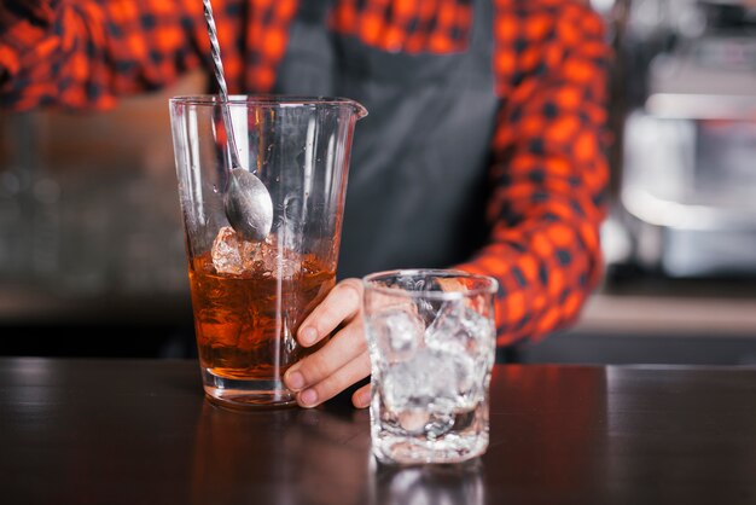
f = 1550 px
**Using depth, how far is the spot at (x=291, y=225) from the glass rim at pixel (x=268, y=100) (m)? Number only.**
0.063

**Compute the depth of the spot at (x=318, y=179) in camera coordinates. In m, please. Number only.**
0.765

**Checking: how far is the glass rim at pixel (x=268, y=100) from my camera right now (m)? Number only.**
0.762

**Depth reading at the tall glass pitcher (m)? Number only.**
0.753

